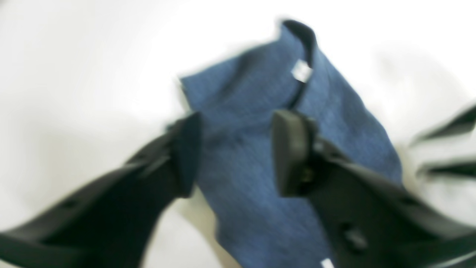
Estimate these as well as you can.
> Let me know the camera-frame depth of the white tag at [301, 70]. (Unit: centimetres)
20.8 centimetres
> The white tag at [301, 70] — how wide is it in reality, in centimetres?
1.9 centimetres
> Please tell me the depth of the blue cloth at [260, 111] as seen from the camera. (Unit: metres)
0.202 metres
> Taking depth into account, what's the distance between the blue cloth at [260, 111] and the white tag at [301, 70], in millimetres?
60 millimetres
